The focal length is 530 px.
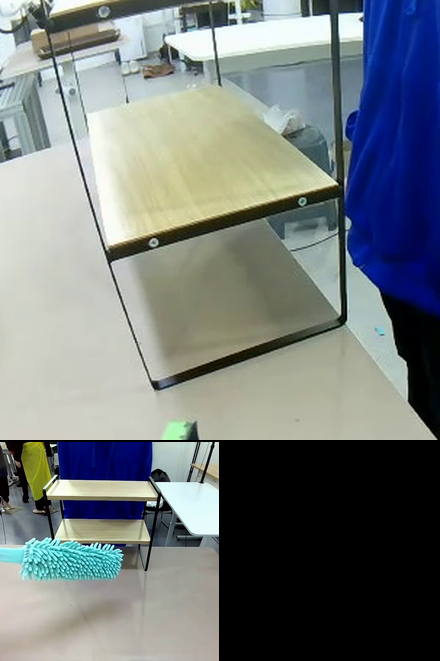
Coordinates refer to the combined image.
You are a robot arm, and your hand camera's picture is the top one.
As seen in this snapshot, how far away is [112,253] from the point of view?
41.2 centimetres

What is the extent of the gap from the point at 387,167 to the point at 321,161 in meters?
1.629

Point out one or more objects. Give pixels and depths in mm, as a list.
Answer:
- shelf (202,163): 522 mm

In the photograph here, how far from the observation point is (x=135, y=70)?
228.52 inches

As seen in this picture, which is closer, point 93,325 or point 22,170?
point 93,325

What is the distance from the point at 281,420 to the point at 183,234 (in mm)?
182

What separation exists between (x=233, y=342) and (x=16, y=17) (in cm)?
228.0

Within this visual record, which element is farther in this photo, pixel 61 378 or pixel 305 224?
pixel 305 224

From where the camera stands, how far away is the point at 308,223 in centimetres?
240.4

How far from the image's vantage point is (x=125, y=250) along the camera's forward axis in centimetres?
41.4

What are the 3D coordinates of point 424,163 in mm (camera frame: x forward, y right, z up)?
(597, 245, 73)

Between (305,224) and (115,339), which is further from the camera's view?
(305,224)

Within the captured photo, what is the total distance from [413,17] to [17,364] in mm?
592

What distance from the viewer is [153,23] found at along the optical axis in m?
6.175

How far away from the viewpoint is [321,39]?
1.866 meters

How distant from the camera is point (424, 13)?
521mm

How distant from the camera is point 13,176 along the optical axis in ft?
3.445

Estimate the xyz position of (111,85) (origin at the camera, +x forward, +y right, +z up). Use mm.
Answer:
(4932, -1083, 1312)
